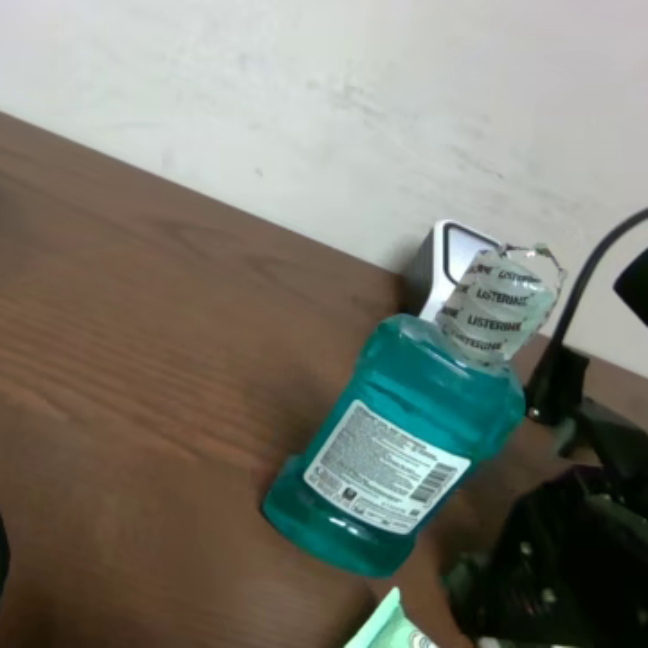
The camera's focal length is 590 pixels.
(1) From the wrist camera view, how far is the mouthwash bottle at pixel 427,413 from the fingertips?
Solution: 160 mm away.
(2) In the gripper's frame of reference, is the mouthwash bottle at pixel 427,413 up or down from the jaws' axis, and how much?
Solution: The gripper should go 67 mm down.
